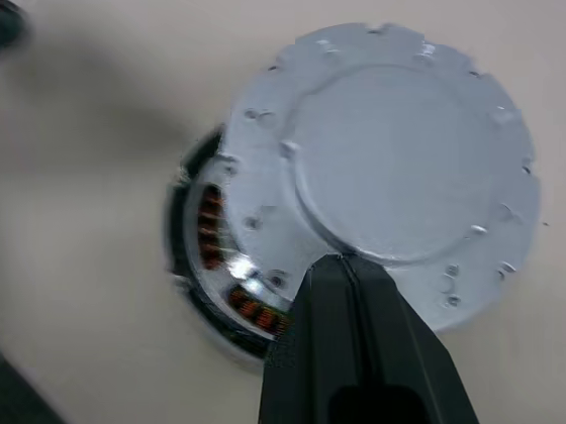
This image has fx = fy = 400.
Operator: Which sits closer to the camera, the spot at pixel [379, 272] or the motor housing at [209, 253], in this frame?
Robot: The spot at pixel [379, 272].
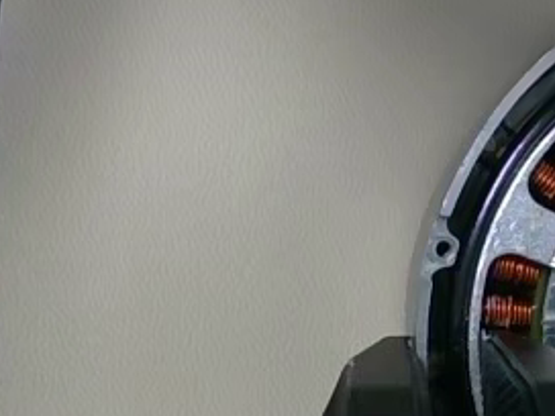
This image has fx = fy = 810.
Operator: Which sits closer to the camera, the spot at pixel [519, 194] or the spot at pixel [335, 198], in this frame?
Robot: The spot at pixel [519, 194].
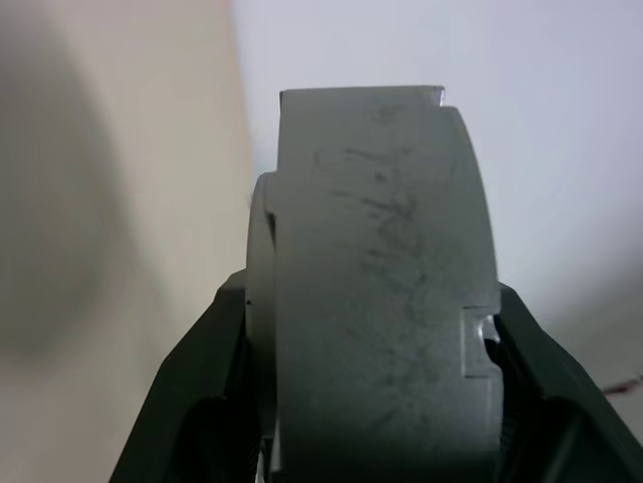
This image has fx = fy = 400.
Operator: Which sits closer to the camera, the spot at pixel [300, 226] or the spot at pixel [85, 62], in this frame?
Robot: The spot at pixel [300, 226].
